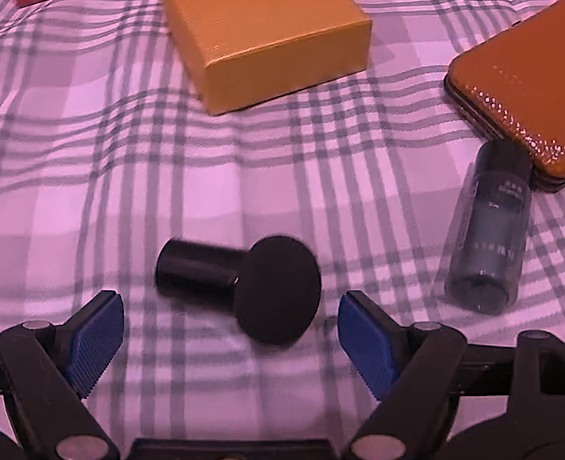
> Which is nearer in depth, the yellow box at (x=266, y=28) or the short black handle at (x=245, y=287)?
the short black handle
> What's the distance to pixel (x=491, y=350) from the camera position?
96 millimeters
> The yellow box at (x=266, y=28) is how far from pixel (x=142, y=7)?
104 millimeters
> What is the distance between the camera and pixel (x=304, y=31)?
218 millimeters
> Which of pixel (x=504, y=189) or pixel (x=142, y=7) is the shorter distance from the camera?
pixel (x=504, y=189)
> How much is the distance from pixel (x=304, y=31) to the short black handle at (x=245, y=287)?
125 millimeters
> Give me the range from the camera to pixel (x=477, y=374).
94 millimeters
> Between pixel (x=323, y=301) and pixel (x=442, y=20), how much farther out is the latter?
82 millimeters
